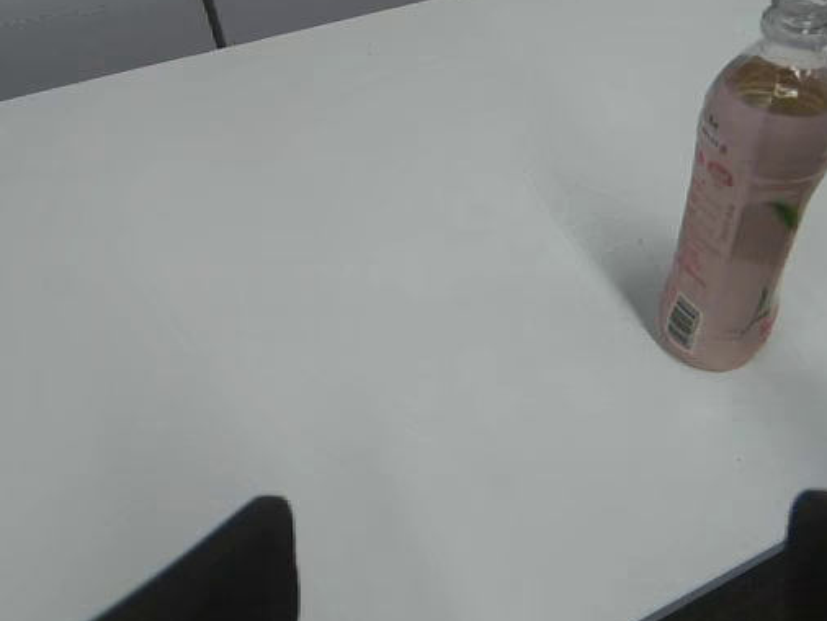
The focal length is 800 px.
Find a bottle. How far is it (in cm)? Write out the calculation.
Location: (772, 129)
Endpoints: (696, 153), (812, 192)
Size in pixels = sqrt((812 - 696)**2 + (192 - 153)**2) = 122 px
Actual size ~ 5.4 cm
Distance = focal length * actual size / size in pixels = 800 * 5.4 / 122 = 35.4 cm
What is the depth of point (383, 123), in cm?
63.2
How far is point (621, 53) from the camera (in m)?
0.702
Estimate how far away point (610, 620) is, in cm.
37.2
